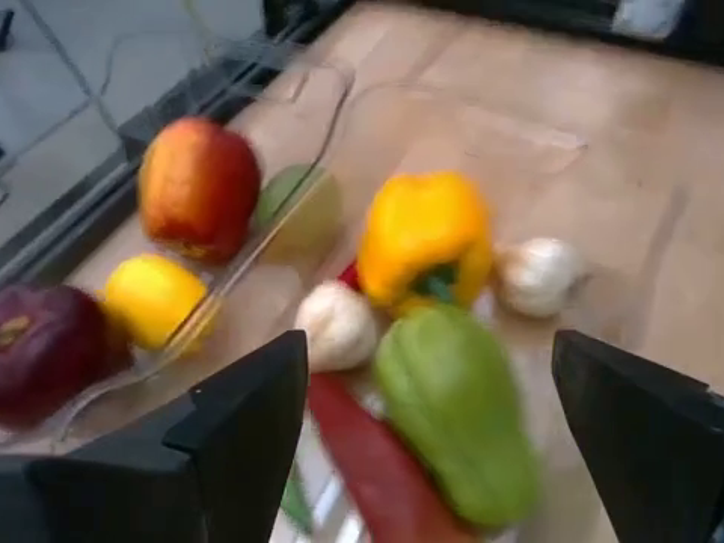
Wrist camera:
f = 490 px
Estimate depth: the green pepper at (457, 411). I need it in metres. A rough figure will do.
about 0.21 metres
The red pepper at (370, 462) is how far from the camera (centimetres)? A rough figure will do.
about 22 centimetres
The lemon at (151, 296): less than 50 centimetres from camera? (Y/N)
Y
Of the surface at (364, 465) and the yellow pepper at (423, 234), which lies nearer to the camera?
the surface at (364, 465)
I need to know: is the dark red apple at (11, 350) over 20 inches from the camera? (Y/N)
N
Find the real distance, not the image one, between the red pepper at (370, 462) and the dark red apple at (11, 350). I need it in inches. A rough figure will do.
about 6 inches
